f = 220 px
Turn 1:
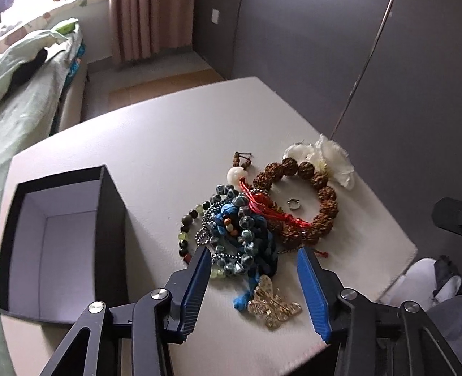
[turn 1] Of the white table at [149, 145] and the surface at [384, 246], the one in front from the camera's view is the surface at [384, 246].
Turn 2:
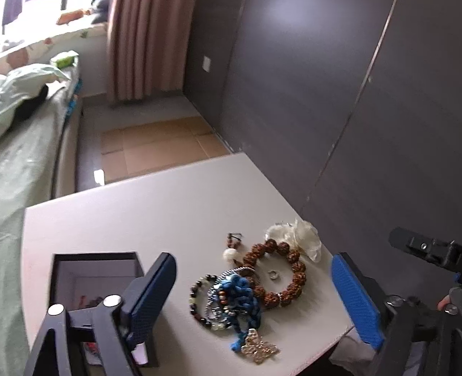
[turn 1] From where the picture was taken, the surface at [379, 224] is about 19 centimeters away.
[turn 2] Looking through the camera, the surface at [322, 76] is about 59 centimeters away.
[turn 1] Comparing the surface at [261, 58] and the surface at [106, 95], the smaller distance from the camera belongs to the surface at [261, 58].
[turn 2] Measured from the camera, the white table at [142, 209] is 31 centimeters away.
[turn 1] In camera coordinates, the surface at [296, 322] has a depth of 14 centimeters.
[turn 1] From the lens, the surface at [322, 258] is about 17 centimeters away.
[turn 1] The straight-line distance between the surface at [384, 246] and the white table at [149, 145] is 28 centimeters.
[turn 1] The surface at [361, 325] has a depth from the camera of 5 centimeters.
